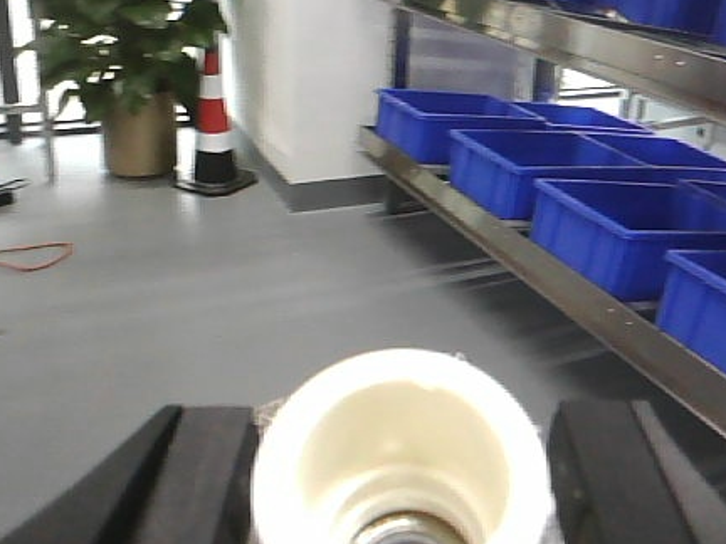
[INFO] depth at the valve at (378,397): 119 mm.
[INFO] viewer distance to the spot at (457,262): 2784 mm.
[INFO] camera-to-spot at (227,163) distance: 3147 mm.
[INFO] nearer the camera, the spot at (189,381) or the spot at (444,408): The spot at (444,408).
